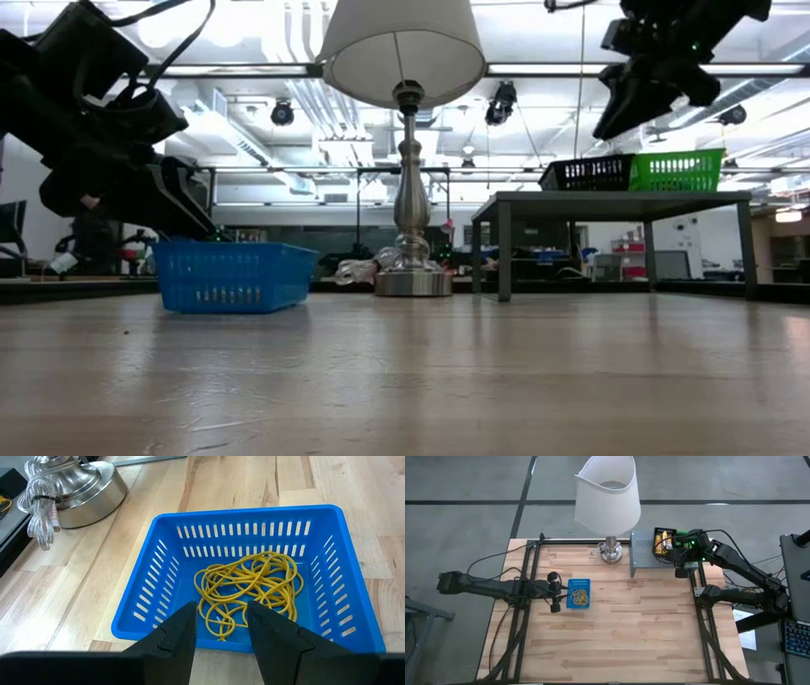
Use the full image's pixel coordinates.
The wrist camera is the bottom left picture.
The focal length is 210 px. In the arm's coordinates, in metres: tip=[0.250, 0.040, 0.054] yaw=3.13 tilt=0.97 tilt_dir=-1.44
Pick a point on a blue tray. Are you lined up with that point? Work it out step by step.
Blue tray: pixel (136, 611)
Spot straight below the gripper: (234, 643)
Offset right in the image ~ -0.067 m
Offset up in the image ~ 0.015 m
Image right, in the arm's axes = (cos(yaw), sin(yaw)) = (cos(3.13), sin(3.13)) = (-1.000, 0.012)
Image up, in the arm's axes = (-sin(yaw), cos(yaw)) = (-0.012, -1.000)
Move = offset right * image right + offset up * image up = -0.067 * (-1.000, 0.012) + 0.015 * (-0.012, -1.000) = (0.067, -0.016) m
Goal = tip + move = (0.250, 0.040) + (0.067, -0.016) = (0.317, 0.024) m
Length of the move = sqrt(0.067**2 + (-0.016)**2) = 0.069 m
Lined up (within 0.02 m)? 0.069 >= 0.02, so no
